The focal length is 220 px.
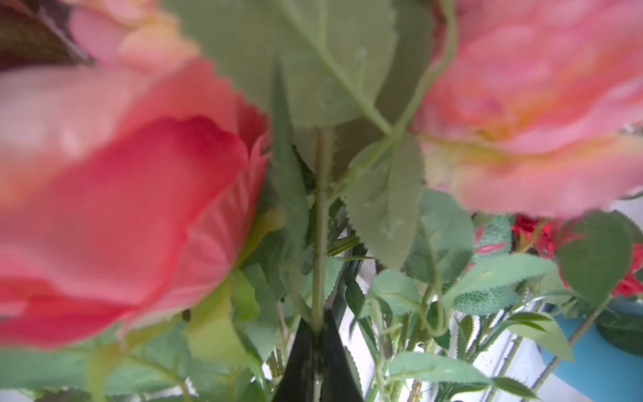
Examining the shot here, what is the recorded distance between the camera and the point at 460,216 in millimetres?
75

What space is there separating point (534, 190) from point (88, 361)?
0.123 metres

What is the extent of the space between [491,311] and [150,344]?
0.174 m

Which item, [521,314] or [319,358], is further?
[521,314]

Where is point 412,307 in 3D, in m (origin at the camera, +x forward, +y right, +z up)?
(0.095, 0.040, -0.044)

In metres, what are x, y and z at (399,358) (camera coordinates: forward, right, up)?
(0.100, 0.037, -0.068)

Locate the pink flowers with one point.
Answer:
[539, 104]

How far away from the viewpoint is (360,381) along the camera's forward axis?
164 mm

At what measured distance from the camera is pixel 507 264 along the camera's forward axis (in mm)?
83

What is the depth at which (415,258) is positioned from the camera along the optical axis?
85mm

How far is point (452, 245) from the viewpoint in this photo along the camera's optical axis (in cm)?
8.0

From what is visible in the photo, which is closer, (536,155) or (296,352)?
(536,155)

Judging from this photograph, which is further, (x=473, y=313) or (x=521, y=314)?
(x=521, y=314)

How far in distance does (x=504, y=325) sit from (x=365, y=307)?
0.136 meters

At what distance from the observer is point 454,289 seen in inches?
3.39

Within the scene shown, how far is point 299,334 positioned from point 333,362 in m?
0.017

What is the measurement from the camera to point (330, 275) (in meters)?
0.120

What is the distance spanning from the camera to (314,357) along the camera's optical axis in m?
0.072
